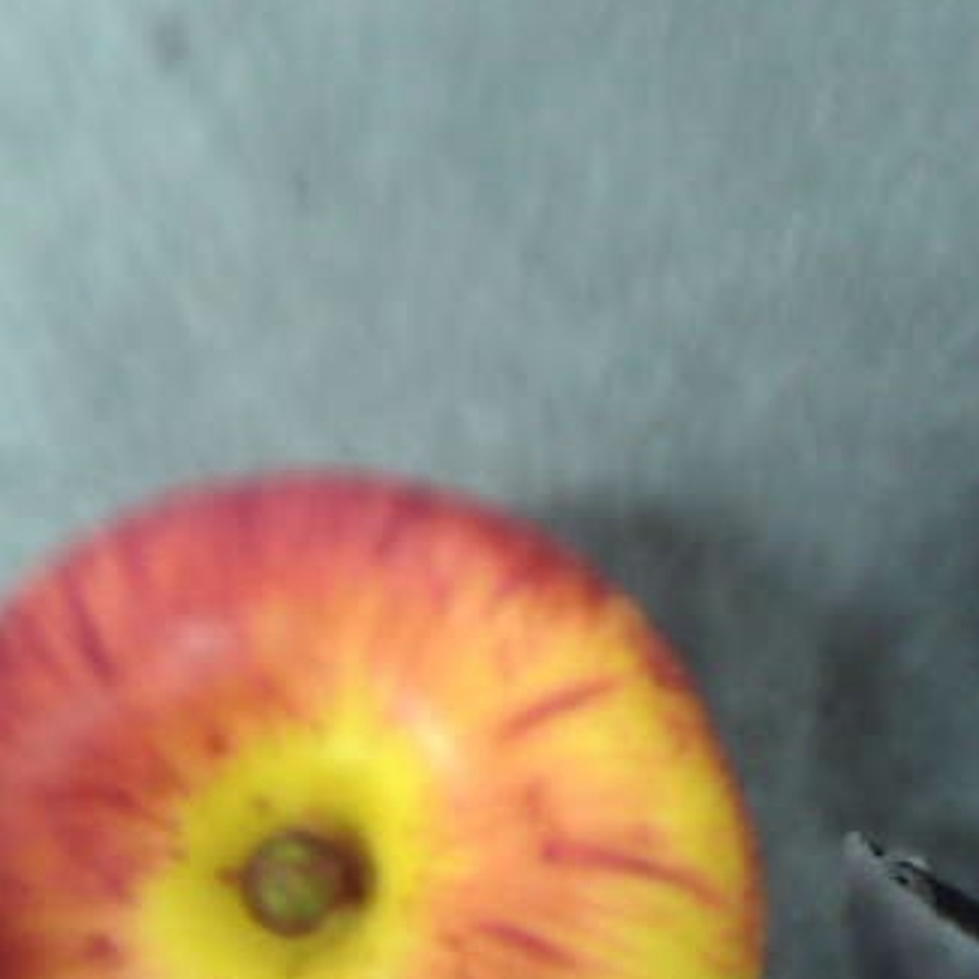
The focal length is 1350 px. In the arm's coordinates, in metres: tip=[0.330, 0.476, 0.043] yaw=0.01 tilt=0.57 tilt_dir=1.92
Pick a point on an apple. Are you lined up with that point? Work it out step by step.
Apple: at (320, 905)
Spot straight below the gripper: (405, 872)
Error right in the picture: about 0.002 m
Error up in the picture: about -0.001 m
Picture right, in the arm's axes = (cos(yaw), sin(yaw)) = (cos(0.01), sin(0.01)) = (1.000, 0.010)
Picture up, in the arm's axes = (-sin(yaw), cos(yaw)) = (-0.010, 1.000)
Move = error right * picture right + error up * picture up = 0.002 * (1.000, 0.010) + (-0.001) * (-0.010, 1.000) = (0.002, -0.001) m
Target = tip + move = (0.330, 0.476) + (0.002, -0.001) = (0.332, 0.475) m
Distance to move = sqrt(0.002^2 + (-0.001)^2) = 0.002 m
Lined up (within 0.02 m)? 0.002 < 0.02, so yes
